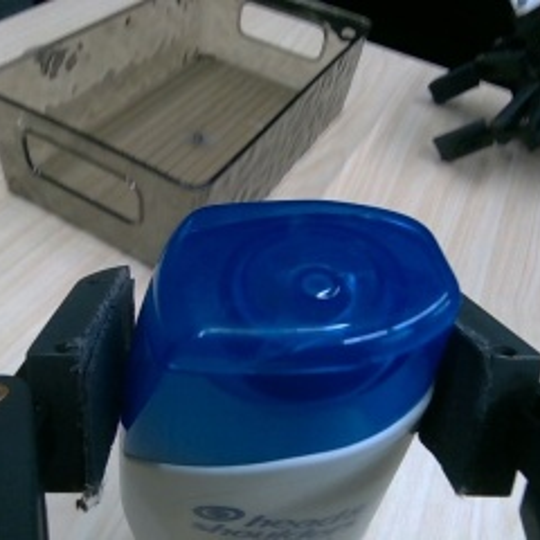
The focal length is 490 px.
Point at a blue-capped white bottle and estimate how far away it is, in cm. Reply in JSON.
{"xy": [304, 298], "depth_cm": 7.4}
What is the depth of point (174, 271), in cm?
8.0
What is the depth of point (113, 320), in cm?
8.4
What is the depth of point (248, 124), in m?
0.409
